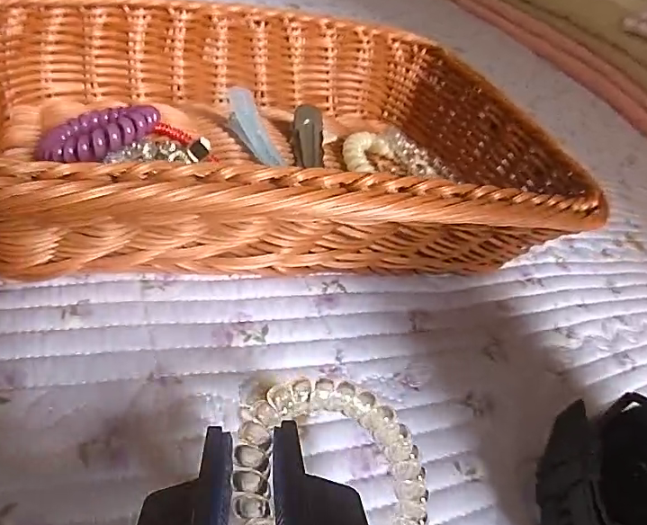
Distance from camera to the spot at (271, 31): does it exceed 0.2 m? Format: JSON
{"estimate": true}
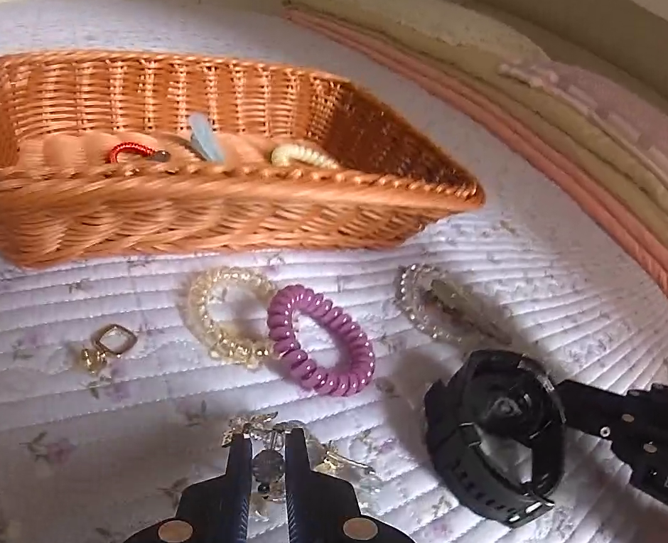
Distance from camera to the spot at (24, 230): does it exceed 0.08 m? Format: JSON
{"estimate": true}
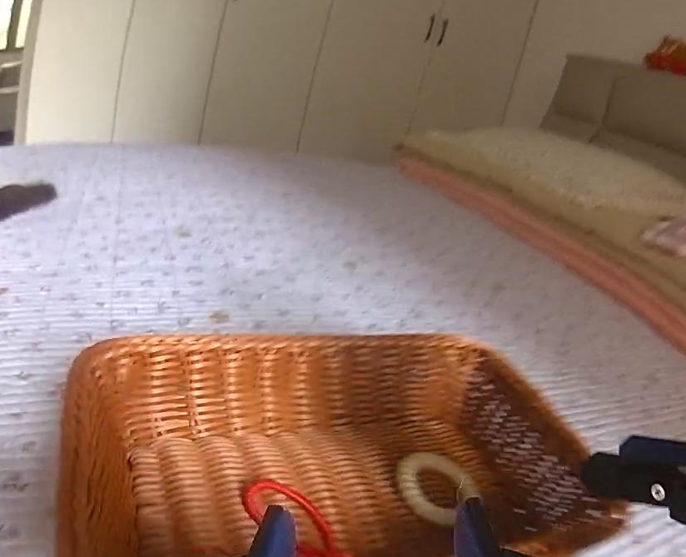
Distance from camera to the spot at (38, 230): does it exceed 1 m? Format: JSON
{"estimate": false}
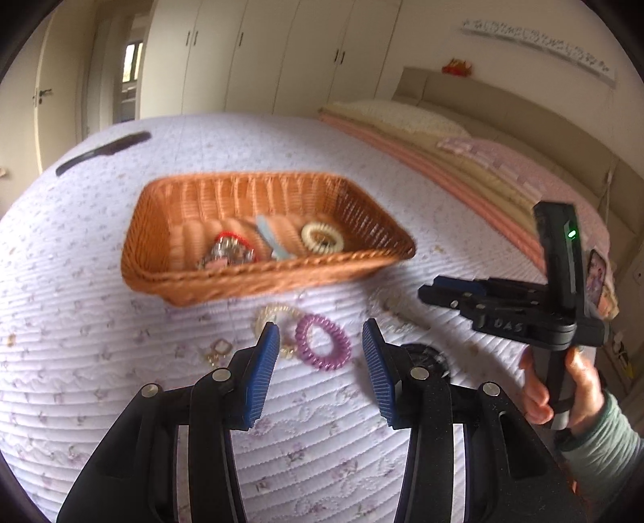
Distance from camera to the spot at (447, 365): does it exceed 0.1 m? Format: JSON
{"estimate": true}
